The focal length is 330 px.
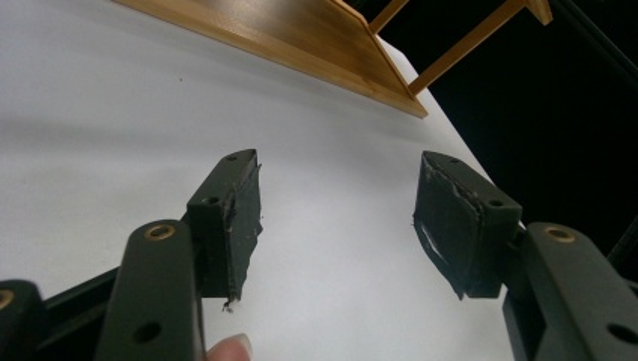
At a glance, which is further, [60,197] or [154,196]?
[154,196]

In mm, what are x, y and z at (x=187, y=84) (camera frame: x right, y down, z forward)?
(-75, -54, 184)

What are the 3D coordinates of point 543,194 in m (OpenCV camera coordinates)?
(0.755, 0.047, 1.090)

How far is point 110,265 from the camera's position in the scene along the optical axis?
110 millimetres

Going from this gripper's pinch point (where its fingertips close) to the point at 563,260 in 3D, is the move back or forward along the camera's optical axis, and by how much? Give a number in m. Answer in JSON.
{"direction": "back", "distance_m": 0.045}

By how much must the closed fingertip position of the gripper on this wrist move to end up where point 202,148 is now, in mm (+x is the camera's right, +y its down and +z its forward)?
(-64, -12, 58)

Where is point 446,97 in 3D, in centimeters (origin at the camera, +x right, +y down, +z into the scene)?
(49.5, -32.7, 127.1)

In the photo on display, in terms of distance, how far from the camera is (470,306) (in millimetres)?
270

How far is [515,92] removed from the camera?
1.131m

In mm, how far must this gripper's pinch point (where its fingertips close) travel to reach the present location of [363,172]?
166

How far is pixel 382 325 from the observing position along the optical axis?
0.185 meters

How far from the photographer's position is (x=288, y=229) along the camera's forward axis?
0.176 meters

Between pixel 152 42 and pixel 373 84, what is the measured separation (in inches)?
10.18

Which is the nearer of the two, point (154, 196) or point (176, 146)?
point (154, 196)

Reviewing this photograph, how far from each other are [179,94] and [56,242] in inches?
3.92

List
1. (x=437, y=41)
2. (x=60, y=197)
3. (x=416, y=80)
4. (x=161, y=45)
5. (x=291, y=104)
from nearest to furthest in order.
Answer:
(x=60, y=197)
(x=161, y=45)
(x=291, y=104)
(x=416, y=80)
(x=437, y=41)

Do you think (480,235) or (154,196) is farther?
(154,196)

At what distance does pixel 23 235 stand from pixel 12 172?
23mm

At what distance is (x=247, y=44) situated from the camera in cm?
24.5

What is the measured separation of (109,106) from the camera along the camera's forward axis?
0.468ft

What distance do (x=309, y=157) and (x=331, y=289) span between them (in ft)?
0.306

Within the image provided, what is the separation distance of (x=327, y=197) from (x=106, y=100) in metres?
0.132

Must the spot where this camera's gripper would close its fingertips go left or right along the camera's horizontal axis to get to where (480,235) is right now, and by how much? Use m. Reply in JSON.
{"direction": "right", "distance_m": 0.036}

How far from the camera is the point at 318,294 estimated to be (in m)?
0.165

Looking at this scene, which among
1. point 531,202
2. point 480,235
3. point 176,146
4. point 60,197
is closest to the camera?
point 480,235

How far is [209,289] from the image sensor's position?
0.270 ft

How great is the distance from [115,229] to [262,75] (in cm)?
16.3
